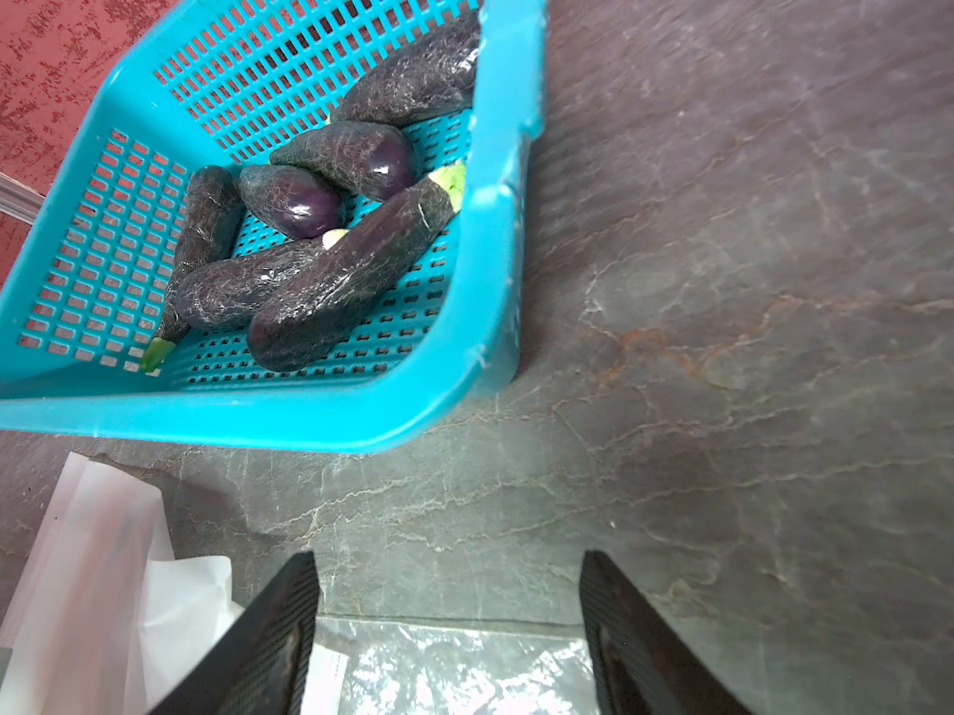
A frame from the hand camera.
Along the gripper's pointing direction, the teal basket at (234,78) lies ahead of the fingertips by 274mm.
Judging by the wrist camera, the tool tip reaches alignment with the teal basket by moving up.
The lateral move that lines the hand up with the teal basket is 156mm to the left.
